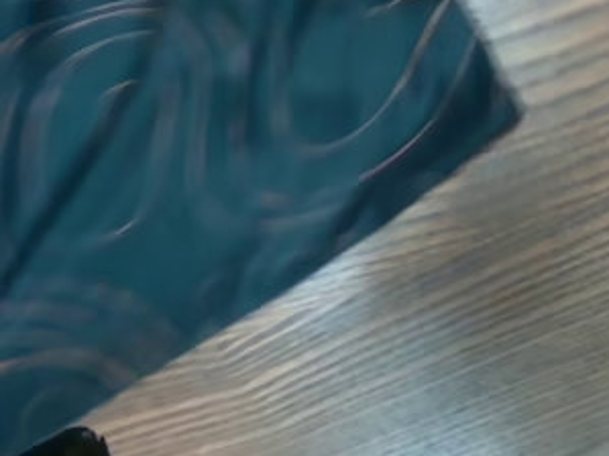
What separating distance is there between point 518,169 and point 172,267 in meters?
0.14

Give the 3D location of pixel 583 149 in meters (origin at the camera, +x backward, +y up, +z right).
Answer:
(-0.237, 0.030, 0.106)

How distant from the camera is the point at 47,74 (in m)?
0.28

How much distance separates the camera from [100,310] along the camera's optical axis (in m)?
0.28

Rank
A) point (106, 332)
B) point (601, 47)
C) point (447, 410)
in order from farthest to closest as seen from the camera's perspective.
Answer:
point (106, 332) > point (447, 410) > point (601, 47)

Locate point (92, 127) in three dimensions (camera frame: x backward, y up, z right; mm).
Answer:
(-275, 39, -81)

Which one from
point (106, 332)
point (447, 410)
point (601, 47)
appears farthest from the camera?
point (106, 332)

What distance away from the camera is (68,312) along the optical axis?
0.29 metres

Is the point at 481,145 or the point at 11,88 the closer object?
the point at 481,145

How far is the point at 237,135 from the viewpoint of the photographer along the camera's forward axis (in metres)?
0.26

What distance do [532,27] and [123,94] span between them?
159 mm

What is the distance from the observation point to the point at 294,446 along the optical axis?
276mm

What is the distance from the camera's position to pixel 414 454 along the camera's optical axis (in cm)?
26.6

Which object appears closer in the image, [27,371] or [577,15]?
[577,15]

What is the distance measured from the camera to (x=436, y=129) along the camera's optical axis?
0.811 ft

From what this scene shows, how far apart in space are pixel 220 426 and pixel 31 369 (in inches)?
3.22

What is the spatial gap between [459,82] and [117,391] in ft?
0.61

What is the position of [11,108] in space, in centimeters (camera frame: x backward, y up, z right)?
(-28.1, 4.7, -11.3)

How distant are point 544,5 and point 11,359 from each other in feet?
0.84

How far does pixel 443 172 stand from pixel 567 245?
0.06 m

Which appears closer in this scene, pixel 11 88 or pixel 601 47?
pixel 601 47

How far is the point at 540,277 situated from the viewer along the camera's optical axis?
0.25 m

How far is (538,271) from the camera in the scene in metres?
0.25
